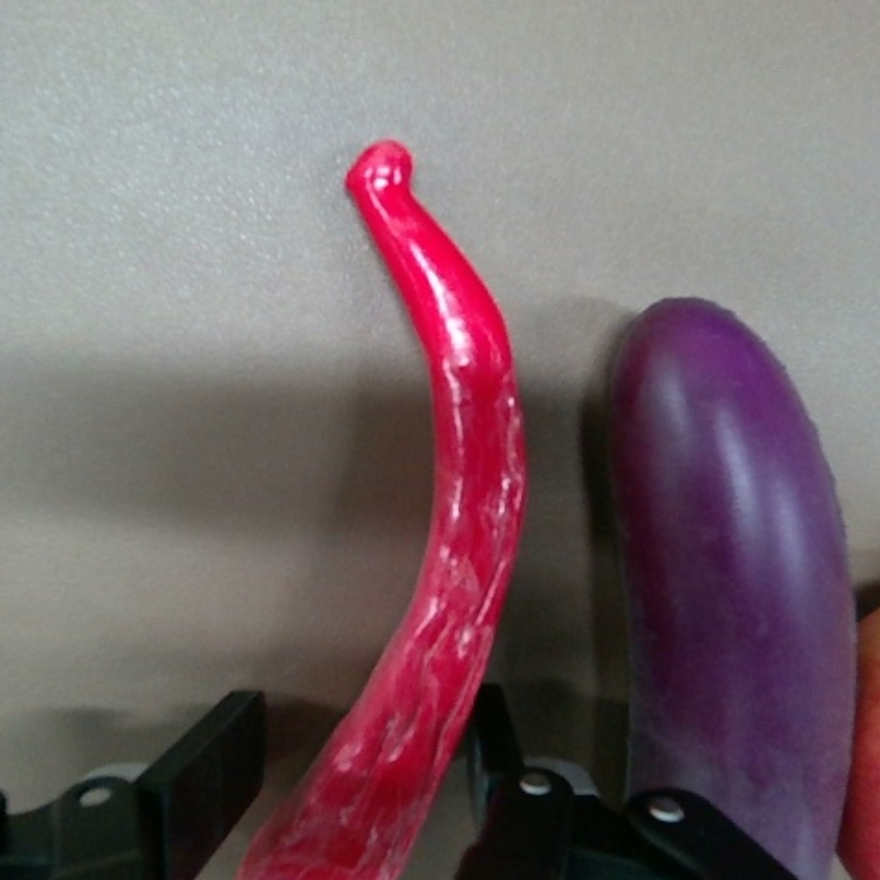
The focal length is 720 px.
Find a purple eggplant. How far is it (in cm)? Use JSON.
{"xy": [729, 522], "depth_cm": 12.3}
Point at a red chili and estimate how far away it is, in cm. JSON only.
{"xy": [348, 827], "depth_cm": 12.6}
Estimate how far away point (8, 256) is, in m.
0.124
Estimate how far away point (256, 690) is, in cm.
14.7
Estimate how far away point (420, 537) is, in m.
0.146
